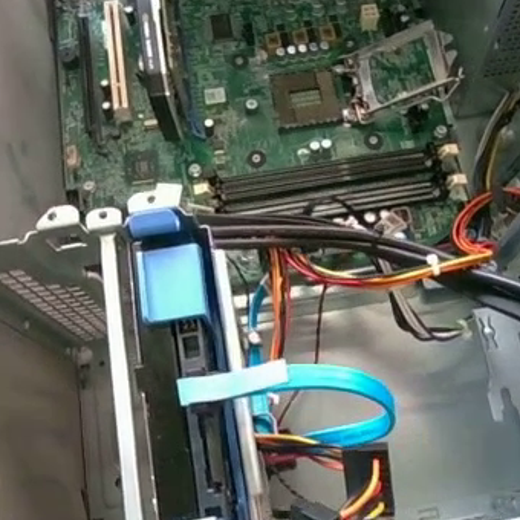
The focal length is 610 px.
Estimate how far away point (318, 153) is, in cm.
38.1
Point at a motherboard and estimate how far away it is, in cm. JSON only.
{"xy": [276, 80], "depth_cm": 39.6}
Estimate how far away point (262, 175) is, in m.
0.375
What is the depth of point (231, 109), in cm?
39.2
